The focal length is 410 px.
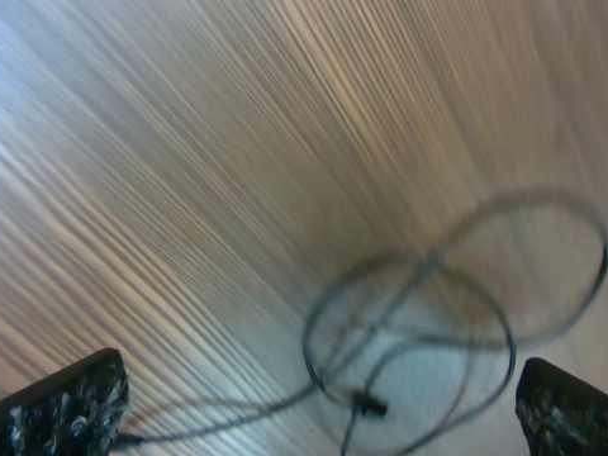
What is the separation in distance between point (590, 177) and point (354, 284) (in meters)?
0.15

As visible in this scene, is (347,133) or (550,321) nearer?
(347,133)

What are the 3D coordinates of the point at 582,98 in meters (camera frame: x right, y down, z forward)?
(0.148, -0.069, 0.210)

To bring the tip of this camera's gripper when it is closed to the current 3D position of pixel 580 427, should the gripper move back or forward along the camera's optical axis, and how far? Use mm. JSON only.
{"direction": "back", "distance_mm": 24}

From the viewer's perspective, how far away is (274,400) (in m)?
0.27

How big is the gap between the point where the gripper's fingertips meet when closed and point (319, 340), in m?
0.17

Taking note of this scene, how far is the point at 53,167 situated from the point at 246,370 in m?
0.15

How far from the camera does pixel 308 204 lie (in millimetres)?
218

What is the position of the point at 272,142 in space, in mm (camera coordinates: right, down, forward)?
(-15, -42, 203)

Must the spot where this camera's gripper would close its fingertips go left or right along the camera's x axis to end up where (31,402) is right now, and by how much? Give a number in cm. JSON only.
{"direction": "left", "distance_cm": 4.9}

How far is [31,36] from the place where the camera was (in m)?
0.17

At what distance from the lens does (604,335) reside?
0.28 metres

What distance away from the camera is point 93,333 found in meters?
0.24

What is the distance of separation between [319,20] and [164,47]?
0.227 ft

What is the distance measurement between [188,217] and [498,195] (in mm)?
171

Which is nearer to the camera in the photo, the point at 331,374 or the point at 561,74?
the point at 561,74

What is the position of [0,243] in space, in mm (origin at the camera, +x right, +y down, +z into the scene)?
(-149, 8, 210)

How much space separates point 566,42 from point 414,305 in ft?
0.54

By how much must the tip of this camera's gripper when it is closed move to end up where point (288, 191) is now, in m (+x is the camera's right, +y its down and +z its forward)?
(-0.013, -0.053, 0.119)

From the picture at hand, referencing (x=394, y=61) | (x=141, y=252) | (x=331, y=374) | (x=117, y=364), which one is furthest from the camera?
(x=331, y=374)

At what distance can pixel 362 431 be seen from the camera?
295mm

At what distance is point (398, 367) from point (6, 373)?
235mm

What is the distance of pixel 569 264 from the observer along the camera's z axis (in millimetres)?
254

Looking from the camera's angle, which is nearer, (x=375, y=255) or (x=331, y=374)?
(x=375, y=255)

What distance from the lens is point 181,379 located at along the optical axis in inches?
10.10

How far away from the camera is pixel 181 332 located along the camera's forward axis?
242 mm

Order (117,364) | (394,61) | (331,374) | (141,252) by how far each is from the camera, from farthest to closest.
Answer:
(331,374), (141,252), (394,61), (117,364)
